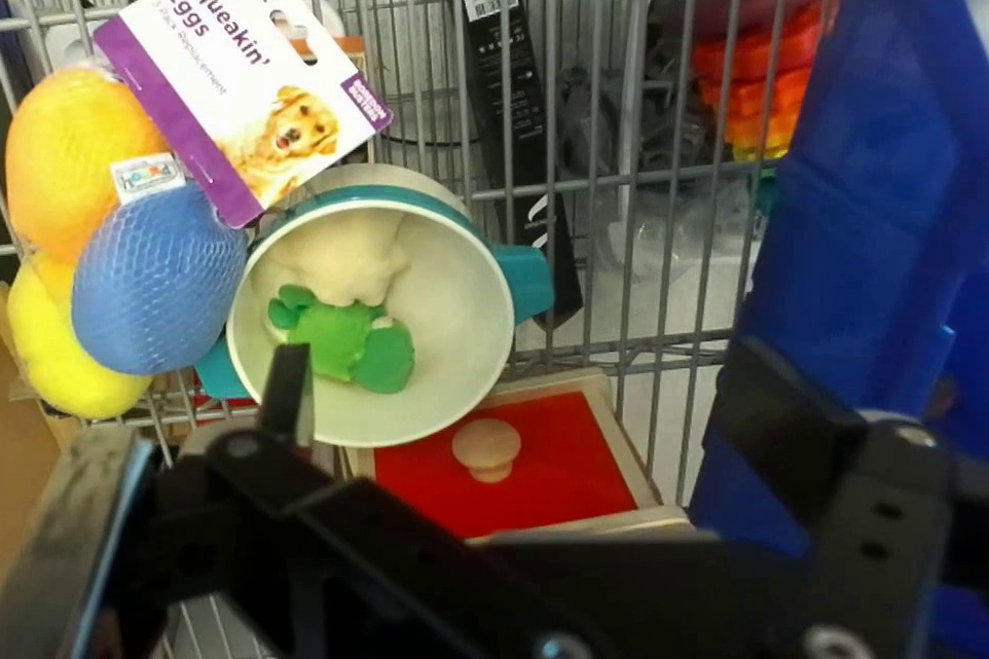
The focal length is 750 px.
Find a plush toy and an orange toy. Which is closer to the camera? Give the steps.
Plush toy: at (94, 393), depth ≈ 32.3 cm
Orange toy: at (80, 127), depth ≈ 27.9 cm
Depths: 27.9 < 32.3
Closer to the camera: orange toy
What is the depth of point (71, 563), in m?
0.089
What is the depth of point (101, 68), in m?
0.293
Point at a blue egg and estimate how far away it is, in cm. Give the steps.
Position in the image: (162, 259)
Edge pixels: (123, 372), (191, 182)
Span in the image = √((191 - 123)² + (372 - 182)²) = 202 px
Physical span ≈ 7.8 cm
Depth = focal length × physical span / span in the image = 750 × 7.8 / 202 = 29.0 cm
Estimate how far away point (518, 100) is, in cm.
80.1
